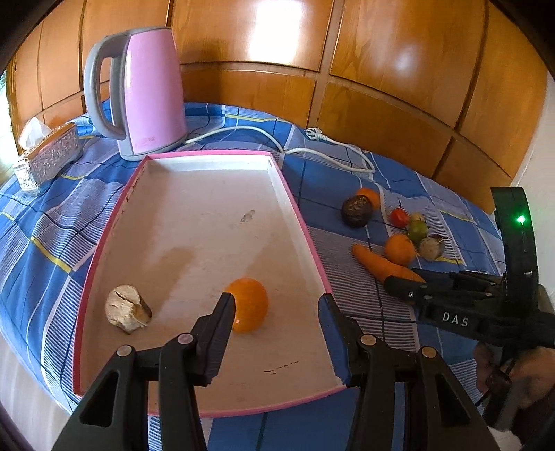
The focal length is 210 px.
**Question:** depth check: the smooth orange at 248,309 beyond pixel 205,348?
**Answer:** Yes.

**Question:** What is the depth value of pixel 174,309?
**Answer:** ~14.5cm.

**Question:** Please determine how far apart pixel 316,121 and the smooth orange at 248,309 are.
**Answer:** ~46.5cm.

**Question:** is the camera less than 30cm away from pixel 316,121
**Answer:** No.

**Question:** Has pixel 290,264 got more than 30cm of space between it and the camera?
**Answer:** No.

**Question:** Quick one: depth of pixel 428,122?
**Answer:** ~36.7cm.

